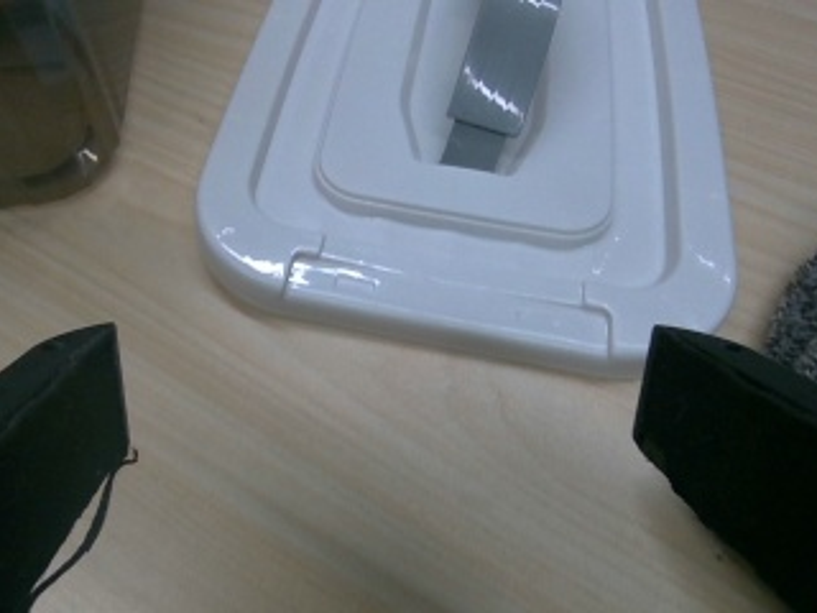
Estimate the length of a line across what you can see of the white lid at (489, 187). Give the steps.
Actual size ≈ 17.2 cm
Endpoints: (200, 187), (723, 187)
Size in pixels = 723 − 200 = 523 px
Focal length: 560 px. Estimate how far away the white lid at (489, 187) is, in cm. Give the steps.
Distance from the camera = focal length × actual size / size in pixels = 560 × 17.2 / 523 = 18.4 cm
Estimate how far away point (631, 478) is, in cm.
14.6
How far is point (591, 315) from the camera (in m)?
0.158
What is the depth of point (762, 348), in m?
0.163
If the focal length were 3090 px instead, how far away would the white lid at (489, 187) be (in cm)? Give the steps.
Distance from the camera = focal length × actual size / size in pixels = 3090 × 17.2 / 523 = 101.6 cm
